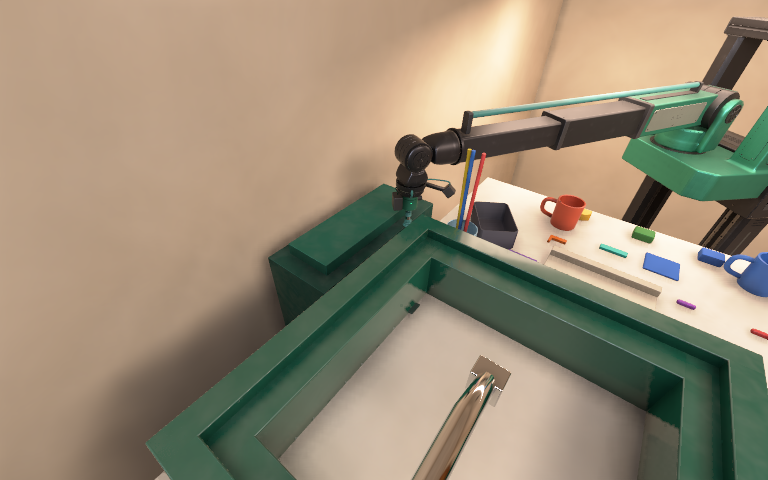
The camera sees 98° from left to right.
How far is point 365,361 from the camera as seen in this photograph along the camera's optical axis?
581mm

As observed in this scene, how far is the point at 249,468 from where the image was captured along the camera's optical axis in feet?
1.21

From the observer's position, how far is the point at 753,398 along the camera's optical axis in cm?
42.1

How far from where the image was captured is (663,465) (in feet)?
1.34

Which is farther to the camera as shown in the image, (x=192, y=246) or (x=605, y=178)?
(x=605, y=178)

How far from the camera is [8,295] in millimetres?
445

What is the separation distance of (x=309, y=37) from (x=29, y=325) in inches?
25.66

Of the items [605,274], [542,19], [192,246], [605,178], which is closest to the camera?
[192,246]

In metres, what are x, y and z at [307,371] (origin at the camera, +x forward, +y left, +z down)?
(0.458, 0.104, 0.179)

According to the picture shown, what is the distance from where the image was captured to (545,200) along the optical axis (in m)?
0.90

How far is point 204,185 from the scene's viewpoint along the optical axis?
60.3 cm

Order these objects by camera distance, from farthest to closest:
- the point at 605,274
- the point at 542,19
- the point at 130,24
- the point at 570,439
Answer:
the point at 542,19 > the point at 605,274 > the point at 570,439 > the point at 130,24

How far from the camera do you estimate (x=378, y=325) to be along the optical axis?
0.56m

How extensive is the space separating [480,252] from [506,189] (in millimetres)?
505

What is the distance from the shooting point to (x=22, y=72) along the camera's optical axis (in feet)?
1.24

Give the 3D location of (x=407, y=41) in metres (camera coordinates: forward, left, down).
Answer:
(0.902, -0.063, -0.531)

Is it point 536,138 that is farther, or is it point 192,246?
point 536,138

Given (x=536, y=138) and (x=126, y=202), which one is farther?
(x=536, y=138)

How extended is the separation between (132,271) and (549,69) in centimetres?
230.1

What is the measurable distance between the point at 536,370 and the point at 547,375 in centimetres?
1.8

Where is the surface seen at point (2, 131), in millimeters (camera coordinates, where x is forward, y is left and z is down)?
(384, 435, -124)

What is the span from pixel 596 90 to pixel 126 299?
2351 millimetres

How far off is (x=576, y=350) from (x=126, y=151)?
754 mm
